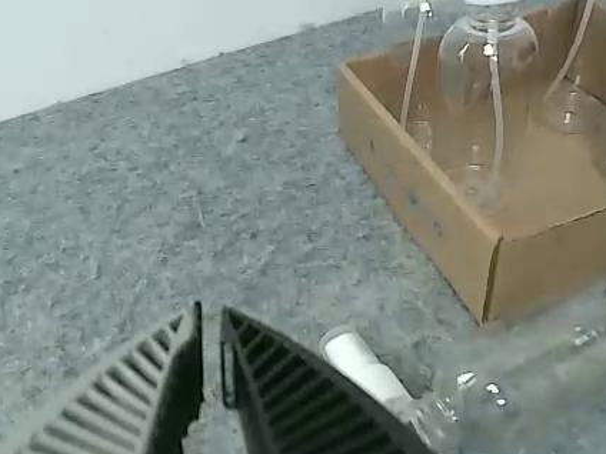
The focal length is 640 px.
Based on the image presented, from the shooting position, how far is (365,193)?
294mm

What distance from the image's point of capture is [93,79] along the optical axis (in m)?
0.40

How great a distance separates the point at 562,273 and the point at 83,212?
211mm

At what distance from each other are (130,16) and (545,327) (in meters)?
0.30

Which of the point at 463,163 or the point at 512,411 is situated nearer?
the point at 512,411

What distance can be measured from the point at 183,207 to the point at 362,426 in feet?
0.72

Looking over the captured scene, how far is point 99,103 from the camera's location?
37.3 cm

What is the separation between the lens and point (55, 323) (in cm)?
26.2

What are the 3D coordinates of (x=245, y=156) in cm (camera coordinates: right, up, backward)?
(-2.9, 3.6, -32.1)

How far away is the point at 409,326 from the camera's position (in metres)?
0.24

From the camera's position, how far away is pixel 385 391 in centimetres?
21.5

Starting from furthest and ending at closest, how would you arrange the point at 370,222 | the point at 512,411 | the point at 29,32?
the point at 29,32 > the point at 370,222 > the point at 512,411

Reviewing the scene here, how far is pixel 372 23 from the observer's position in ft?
1.32

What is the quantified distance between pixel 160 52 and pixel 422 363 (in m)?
0.28

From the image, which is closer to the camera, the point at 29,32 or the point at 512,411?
the point at 512,411

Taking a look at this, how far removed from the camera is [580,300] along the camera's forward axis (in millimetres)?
244

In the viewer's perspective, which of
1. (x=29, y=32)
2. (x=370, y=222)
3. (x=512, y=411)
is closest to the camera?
(x=512, y=411)

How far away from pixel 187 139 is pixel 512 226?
16.7cm

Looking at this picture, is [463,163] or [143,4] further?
[143,4]

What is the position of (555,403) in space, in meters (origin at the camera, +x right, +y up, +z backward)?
(0.084, -0.059, -0.221)

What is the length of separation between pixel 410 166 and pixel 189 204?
108 millimetres

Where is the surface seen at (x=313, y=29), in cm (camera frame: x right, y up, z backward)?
(0.7, 12.6, -40.7)

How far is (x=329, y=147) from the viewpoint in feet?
1.05
